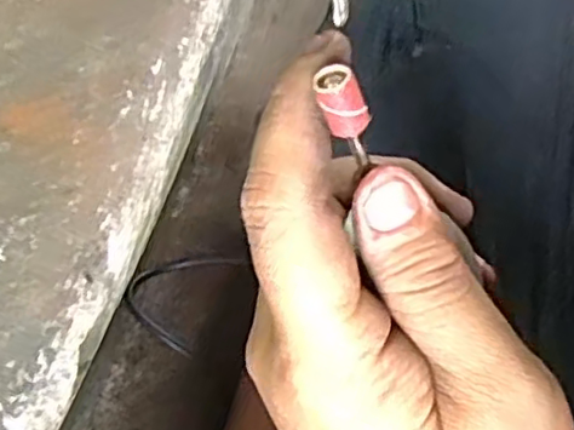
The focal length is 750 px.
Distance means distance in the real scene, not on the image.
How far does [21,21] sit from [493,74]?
23.8 centimetres

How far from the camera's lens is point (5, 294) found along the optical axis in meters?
0.312

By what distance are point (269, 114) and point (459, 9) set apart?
0.261 metres

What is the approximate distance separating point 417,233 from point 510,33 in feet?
0.829

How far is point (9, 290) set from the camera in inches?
12.31

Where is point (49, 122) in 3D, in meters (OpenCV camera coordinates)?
(-0.112, -0.043, 0.346)

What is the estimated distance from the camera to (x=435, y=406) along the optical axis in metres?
0.161

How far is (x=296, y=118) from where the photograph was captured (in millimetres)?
155

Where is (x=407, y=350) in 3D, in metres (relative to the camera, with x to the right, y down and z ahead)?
(0.026, 0.029, 0.164)

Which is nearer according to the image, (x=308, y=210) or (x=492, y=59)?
(x=308, y=210)

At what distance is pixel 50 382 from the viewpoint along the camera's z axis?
1.050 feet

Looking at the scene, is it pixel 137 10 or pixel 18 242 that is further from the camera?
pixel 137 10

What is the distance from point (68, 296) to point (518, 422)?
22.1cm

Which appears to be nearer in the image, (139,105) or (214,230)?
(139,105)

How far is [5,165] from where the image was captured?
33.5 centimetres

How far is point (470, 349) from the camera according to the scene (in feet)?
0.528

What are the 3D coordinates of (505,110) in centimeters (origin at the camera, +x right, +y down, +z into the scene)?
(10.9, -5.2, 39.1)

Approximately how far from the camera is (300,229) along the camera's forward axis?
5.99 inches

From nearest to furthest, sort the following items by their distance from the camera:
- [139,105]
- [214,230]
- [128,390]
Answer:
[139,105] → [128,390] → [214,230]

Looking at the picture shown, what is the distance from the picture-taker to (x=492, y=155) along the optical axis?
0.397 metres

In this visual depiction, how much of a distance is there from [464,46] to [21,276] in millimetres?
243

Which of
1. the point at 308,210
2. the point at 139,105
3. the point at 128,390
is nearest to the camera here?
the point at 308,210

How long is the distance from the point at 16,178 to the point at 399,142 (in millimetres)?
198
